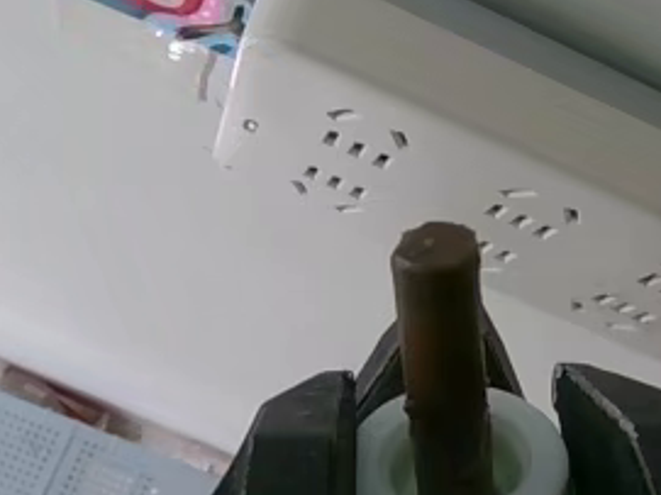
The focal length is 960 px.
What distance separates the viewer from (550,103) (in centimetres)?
19.1

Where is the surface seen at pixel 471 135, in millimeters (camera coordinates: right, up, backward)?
(29, 22, -193)

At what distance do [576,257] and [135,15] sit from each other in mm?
128

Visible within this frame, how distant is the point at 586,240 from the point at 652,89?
1.50 inches

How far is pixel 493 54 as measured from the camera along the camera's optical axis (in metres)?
0.190

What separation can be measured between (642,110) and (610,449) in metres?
0.130

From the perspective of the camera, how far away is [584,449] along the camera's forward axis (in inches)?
3.39

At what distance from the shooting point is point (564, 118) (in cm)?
19.2

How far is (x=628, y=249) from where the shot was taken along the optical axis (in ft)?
0.713

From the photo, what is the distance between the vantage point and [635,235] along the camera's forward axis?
20.9cm

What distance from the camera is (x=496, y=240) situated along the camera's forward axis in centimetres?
23.6

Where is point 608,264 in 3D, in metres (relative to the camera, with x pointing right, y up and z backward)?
(0.068, -0.005, -0.228)

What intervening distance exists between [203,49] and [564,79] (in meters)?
0.104

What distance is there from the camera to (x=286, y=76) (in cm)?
19.6

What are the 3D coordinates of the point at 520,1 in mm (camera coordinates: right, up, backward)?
(40, 52, -202)

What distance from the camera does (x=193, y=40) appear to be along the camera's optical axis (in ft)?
0.826

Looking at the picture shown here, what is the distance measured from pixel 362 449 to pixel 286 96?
0.129 m
